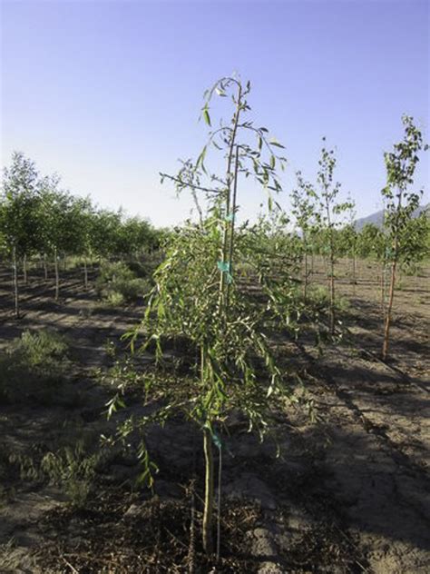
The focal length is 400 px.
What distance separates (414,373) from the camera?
10.2 m

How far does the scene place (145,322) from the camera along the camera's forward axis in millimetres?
3176

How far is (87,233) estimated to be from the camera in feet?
80.9

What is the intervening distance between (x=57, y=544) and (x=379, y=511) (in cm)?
384

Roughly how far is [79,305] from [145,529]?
16066mm

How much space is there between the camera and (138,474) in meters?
5.73

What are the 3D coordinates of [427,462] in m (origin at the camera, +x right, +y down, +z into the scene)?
(3.29, 2.71, 6.14)

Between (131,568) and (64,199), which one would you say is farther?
(64,199)

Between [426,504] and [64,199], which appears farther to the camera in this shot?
[64,199]

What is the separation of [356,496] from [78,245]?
65.5ft

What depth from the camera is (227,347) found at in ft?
10.8

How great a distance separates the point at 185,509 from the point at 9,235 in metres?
14.7

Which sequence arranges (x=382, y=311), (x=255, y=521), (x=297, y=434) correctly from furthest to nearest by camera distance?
(x=382, y=311) → (x=297, y=434) → (x=255, y=521)

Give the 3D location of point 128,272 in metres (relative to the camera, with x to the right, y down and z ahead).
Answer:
(-5.96, -0.97, 27.34)

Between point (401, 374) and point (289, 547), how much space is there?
697 centimetres

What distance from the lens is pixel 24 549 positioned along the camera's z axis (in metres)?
4.26

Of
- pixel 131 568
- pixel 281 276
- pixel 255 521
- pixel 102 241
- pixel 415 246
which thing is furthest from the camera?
pixel 102 241

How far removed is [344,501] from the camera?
5.20 metres

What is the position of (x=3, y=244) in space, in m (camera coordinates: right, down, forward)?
(-8.70, -1.73, 16.31)

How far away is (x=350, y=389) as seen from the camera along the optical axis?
30.1 feet

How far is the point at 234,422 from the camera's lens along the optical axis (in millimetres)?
7438

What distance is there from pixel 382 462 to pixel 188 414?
407 cm

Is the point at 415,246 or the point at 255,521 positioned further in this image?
the point at 415,246
